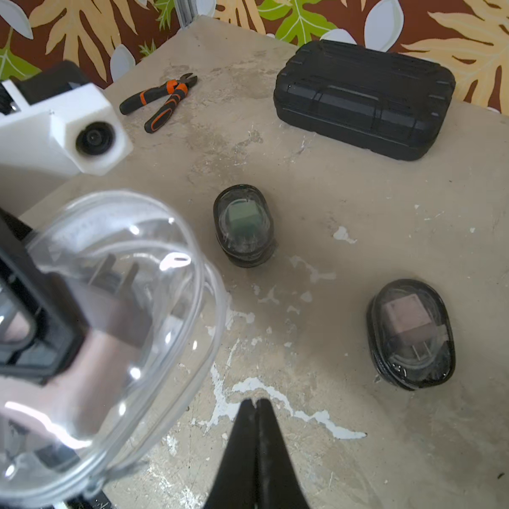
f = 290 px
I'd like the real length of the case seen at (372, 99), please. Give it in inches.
9.4 inches
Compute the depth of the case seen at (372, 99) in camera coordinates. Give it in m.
0.397 metres
